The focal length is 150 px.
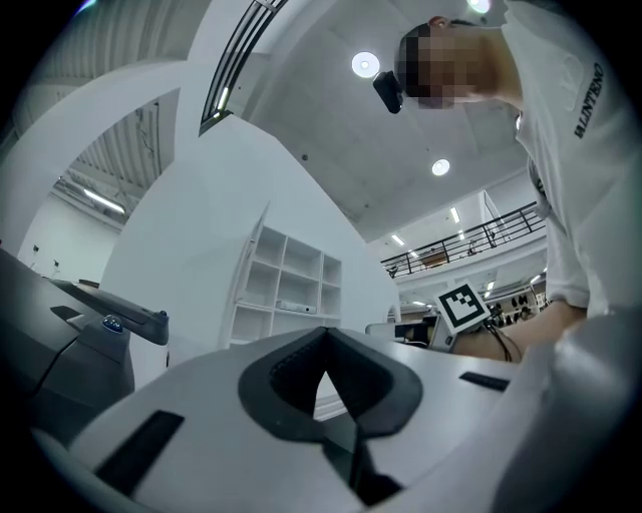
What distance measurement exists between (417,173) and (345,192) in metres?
2.733

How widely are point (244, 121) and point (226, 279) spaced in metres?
2.318

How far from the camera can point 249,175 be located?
152.5 centimetres

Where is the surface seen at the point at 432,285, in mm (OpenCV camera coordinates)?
(3443, 950, 4126)

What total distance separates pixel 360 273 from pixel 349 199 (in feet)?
14.520

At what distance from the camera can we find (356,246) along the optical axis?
2486 millimetres

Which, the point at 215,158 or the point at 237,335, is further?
the point at 215,158

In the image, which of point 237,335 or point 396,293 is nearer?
point 237,335

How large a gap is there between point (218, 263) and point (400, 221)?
6.237 m

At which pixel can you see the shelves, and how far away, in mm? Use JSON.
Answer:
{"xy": [286, 286], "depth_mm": 1415}

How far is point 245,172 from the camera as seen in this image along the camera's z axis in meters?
1.499

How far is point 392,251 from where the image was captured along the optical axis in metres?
7.454

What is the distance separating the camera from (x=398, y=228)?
5954 millimetres

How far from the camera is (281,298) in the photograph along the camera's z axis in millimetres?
1343

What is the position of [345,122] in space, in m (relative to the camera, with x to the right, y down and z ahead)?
(0.640, -3.802, 3.514)

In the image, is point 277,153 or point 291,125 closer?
point 277,153

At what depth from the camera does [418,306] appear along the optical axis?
6738mm

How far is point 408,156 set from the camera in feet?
13.035
